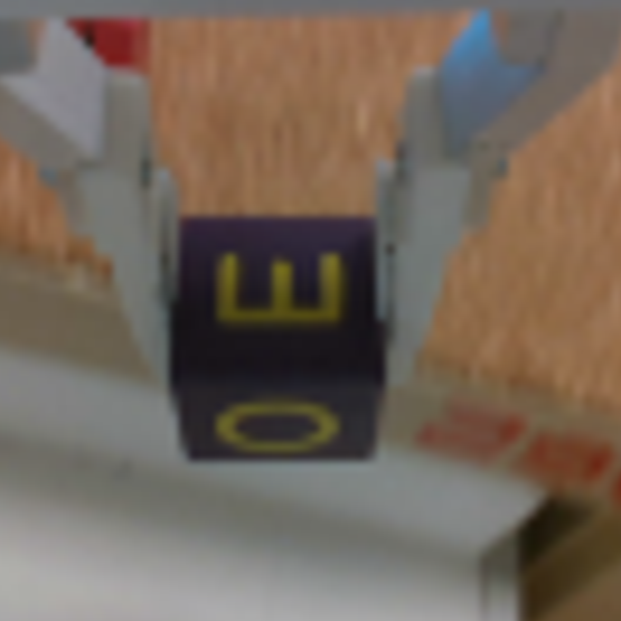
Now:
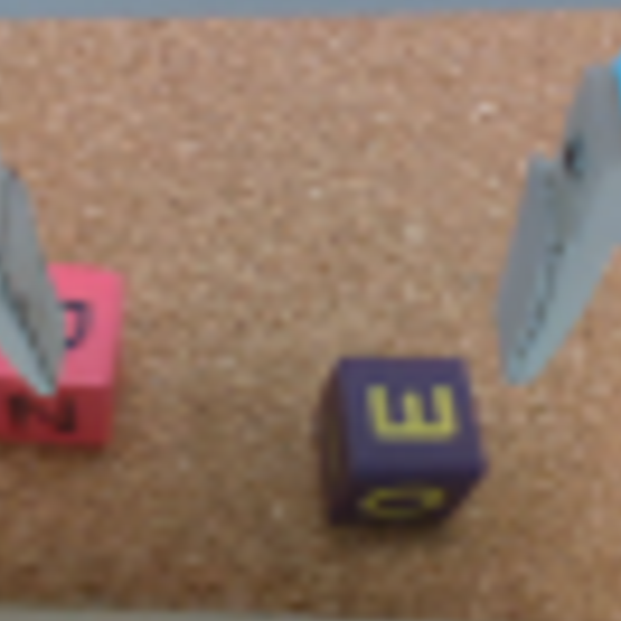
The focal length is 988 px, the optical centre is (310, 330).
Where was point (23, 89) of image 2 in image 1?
out of view
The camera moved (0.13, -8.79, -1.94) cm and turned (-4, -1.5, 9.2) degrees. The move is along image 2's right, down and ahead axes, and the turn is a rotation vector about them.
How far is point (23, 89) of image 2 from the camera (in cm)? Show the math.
Same point in image 1: out of view, so can't triangulate
Depth by eye ≈ 31.9 cm
